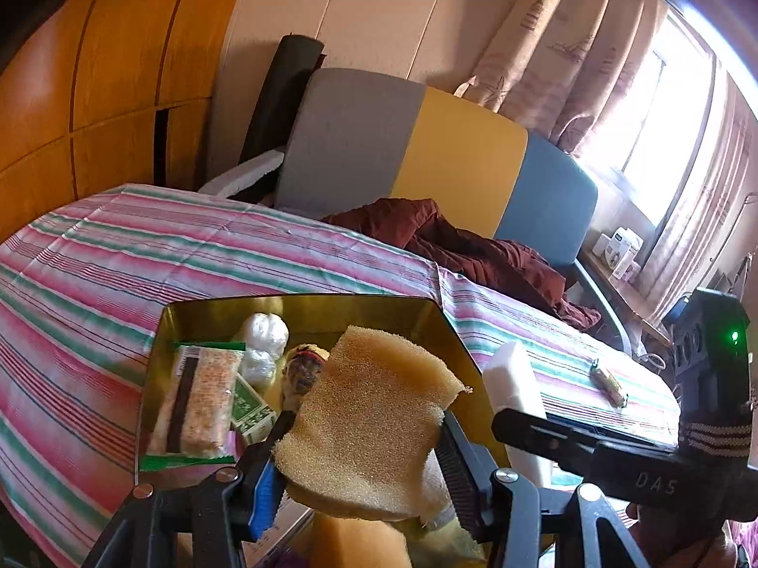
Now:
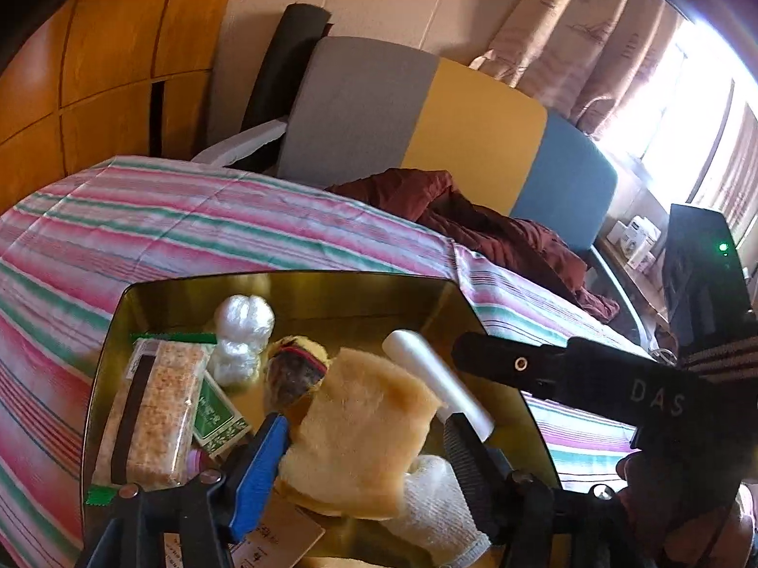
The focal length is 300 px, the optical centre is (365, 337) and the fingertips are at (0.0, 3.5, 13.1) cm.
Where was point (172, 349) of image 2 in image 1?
[211, 353]
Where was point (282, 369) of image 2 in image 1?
[299, 367]
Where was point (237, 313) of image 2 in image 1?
[260, 327]
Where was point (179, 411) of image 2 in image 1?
[222, 397]
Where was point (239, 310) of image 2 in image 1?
[262, 325]
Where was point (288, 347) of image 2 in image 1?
[304, 351]
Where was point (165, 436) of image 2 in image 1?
[213, 415]
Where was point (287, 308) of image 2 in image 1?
[298, 323]
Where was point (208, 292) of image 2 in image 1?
[232, 310]
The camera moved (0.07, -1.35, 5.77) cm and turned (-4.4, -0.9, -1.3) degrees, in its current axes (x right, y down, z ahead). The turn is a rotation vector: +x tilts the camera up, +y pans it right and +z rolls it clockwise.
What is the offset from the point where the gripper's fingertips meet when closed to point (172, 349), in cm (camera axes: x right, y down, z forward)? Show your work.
In image 1: (211, 353)
Lens distortion: too large to triangulate
Estimated depth ~ 15.2 cm
Right of the camera ~ -11.5 cm
Down from the camera ~ 0.7 cm
Offset = (right, down, depth) - fingertips = (-11.5, 0.7, 15.2) - (0.0, 3.5, 13.1) = (-11.5, -2.8, 2.1) cm
Between the fingers? no
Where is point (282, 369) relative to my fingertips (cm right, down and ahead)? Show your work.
In image 1: (299, 367)
Lens distortion: small
With the camera's turn undone = (299, 367) rotated by (4.4, 0.9, 1.3) degrees = (304, 342)
Disparity in y = 342 - 369 = -27 px
Pixels from centre = 342 - 337 = 5 px
Depth = (focal length * move down - pixels from centre * move ahead) / disparity = (300 * (-1.35) - 5 * 5.77) / (-27) = (-405 - 28.85) / (-27) = -433.85 / (-27) = 16.1 cm
Right of the camera ~ -4.6 cm
Down from the camera ~ 1.8 cm
Offset = (right, down, depth) - fingertips = (-4.6, 1.8, 16.1) - (0.0, 3.5, 13.1) = (-4.6, -1.7, 3.0) cm
Between the fingers? no
